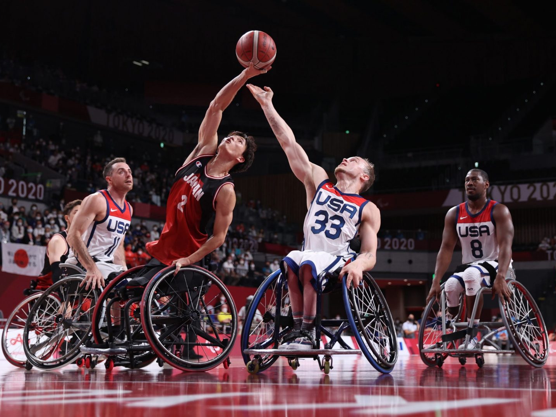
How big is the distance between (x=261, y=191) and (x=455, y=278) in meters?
25.2

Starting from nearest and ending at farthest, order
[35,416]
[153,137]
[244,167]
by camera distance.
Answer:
1. [35,416]
2. [244,167]
3. [153,137]

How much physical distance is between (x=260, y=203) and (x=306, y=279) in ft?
84.1

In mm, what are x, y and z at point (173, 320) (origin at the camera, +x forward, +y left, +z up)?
(4357, 692, -742)

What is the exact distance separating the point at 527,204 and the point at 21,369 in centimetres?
2496

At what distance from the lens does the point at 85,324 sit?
498 centimetres

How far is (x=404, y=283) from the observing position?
1164 inches

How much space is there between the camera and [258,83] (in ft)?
97.6

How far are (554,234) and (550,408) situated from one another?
28279 mm

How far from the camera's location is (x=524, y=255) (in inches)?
1031

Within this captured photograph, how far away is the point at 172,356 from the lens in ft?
13.4

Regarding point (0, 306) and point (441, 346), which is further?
point (0, 306)

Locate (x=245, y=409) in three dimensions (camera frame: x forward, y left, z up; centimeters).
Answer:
(237, 12, -72)

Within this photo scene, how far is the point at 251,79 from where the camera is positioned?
102ft

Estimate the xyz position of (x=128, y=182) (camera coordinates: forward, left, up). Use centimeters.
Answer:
(555, 126, 22)

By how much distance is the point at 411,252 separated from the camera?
91.7ft

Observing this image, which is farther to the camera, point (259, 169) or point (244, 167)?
point (259, 169)

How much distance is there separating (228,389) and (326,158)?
2645 cm

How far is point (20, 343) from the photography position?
7.39 metres

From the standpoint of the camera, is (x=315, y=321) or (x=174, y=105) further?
(x=174, y=105)

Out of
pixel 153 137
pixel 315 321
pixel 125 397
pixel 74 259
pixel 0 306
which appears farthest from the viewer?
pixel 153 137

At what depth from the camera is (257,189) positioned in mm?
30879

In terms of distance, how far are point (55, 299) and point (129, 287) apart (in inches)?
39.4
